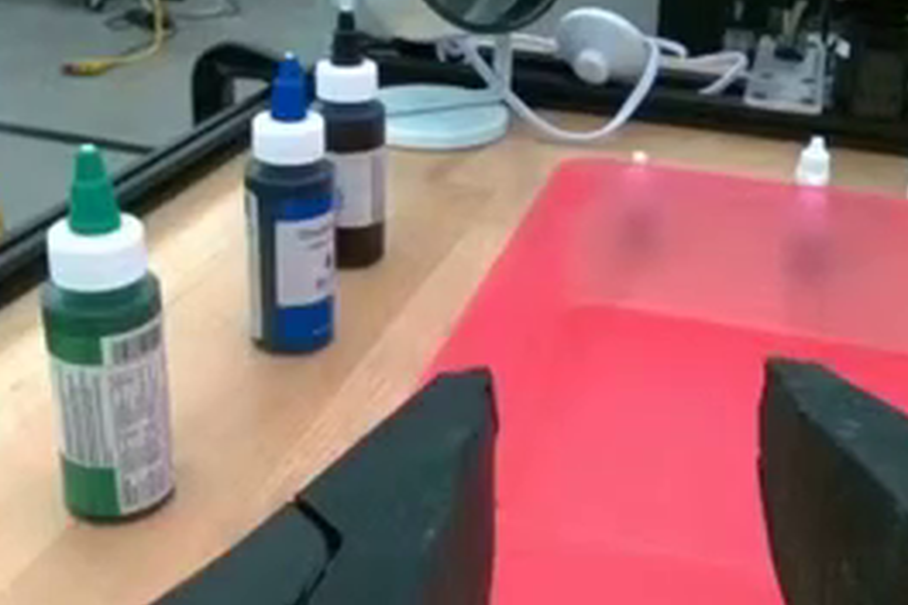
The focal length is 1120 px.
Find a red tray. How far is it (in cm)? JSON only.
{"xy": [679, 273], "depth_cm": 47.2}
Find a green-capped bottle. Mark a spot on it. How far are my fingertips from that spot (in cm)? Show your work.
Where the fingertips would meet: pixel (618, 394), depth ≈ 11.0 cm
Green-capped bottle: pixel (104, 290), depth ≈ 31.9 cm
Forward = object depth - fingertip depth = 31.9 - 11.0 = 20.9 cm
Right of the fingertips ≈ -12.8 cm
Down from the fingertips ≈ 0.7 cm
Straight-line distance = √(forward² + right² + down²) = √(20.9² + (-12.8)² + 0.7²) = 24.5 cm
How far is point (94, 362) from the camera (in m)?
0.326
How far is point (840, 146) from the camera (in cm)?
71.7
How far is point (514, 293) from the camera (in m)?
0.386
